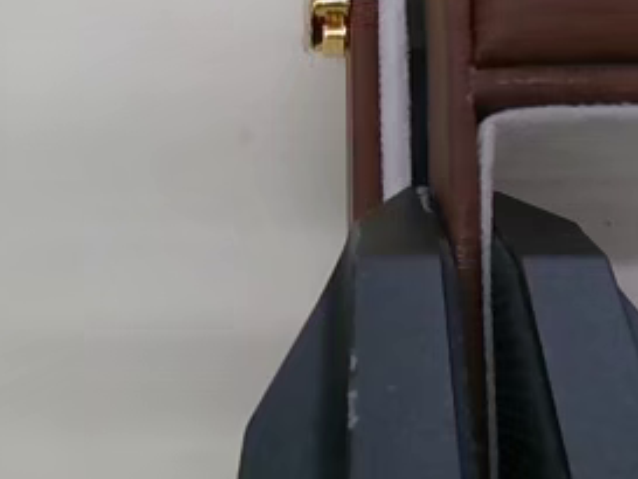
### What's the depth of the surface at (363, 96) in this frame? Use centimetres. A rough figure will do. Tell me briefly.
The surface at (363, 96) is at a depth of 11 cm.

### Under 5.8 cm from the camera, the surface at (522, 225)? Return a boolean.
false

### Estimate the camera's range to the surface at (438, 283). Use centimetres. A rough figure will do. Tell me briefly.
Relative to the camera, the surface at (438, 283) sits at a depth of 7 cm.

### Looking at this photo, what's the depth of the surface at (592, 318)? Use centimetres. A rough figure will do. Tell me briefly.
The distance from the camera to the surface at (592, 318) is 7 cm.

